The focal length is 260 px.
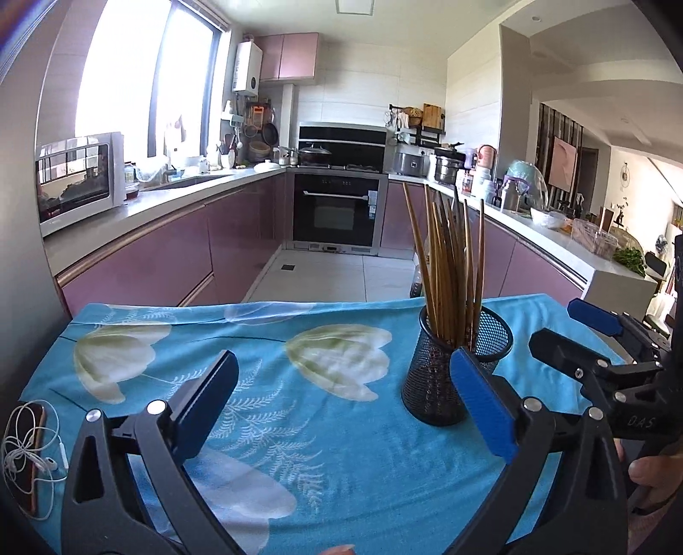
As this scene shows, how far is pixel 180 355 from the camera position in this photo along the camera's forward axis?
0.854 ft

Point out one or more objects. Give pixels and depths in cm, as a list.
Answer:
- cup (444, 384): 20.1 cm
- chopsticks (448, 273): 24.3 cm

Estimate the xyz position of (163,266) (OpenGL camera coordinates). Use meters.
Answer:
(-0.587, 0.030, -0.709)

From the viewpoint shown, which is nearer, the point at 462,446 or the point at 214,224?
the point at 462,446

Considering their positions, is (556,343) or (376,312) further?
(376,312)

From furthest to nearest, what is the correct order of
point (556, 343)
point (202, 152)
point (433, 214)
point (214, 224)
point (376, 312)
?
point (202, 152)
point (214, 224)
point (376, 312)
point (433, 214)
point (556, 343)

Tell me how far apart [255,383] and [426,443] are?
18.1 cm

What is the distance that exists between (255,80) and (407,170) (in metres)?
1.753

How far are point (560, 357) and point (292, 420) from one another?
220 millimetres

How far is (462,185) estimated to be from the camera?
1.703 m

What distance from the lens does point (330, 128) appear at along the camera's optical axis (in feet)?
7.848

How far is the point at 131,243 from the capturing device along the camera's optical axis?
1.779 feet

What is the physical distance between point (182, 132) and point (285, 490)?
1.499m

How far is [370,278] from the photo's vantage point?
2.118 metres

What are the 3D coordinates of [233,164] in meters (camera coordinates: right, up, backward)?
(-0.989, 1.003, -2.063)

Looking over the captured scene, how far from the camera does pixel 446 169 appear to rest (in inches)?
74.40

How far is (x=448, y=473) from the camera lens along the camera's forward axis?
166 mm

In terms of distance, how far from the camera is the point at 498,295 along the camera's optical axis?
3.281 ft
